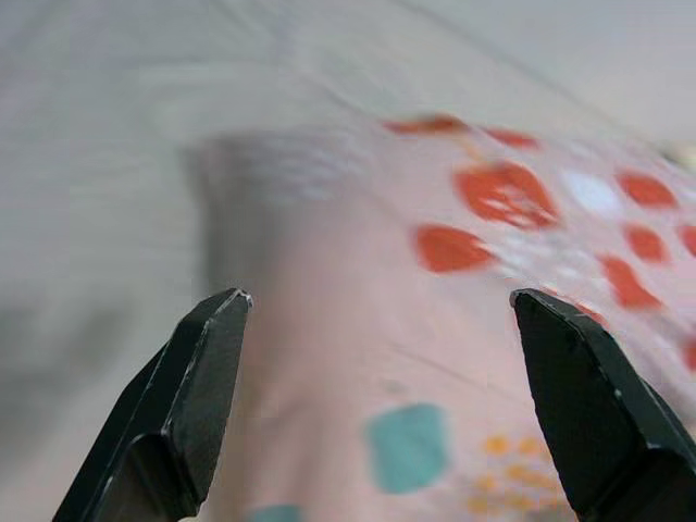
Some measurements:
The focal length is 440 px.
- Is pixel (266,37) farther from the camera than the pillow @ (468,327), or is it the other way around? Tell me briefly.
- Given pixel (266,37) and the pillow @ (468,327), the farther one from the lens is pixel (266,37).
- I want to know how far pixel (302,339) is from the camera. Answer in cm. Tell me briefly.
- Pixel (302,339) is at a depth of 28.2cm.
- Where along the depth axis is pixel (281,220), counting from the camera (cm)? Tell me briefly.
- Seen from the camera, pixel (281,220) lies at a depth of 32.8cm.
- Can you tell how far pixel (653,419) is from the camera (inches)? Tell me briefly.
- The distance from the camera to pixel (653,419) is 2.7in.
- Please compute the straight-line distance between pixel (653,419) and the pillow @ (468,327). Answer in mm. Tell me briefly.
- Taking depth into account, pixel (653,419) and the pillow @ (468,327) are 221mm apart.
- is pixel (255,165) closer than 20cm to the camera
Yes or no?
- No.
